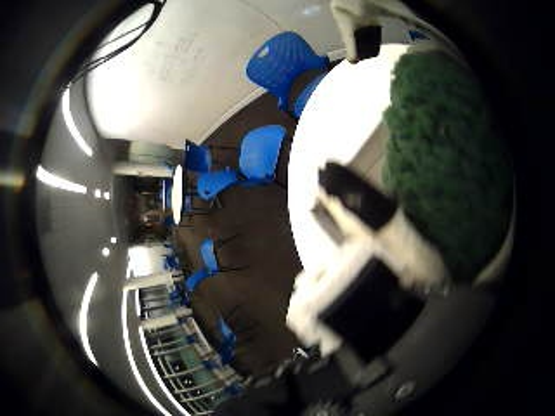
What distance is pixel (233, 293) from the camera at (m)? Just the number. 2.18
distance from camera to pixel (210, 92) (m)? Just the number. 1.67
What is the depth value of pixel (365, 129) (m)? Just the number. 0.28
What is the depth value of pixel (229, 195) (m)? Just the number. 2.25
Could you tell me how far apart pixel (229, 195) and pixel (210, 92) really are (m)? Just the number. 1.90
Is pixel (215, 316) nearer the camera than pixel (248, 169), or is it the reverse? pixel (248, 169)
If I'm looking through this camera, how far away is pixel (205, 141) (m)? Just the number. 3.33
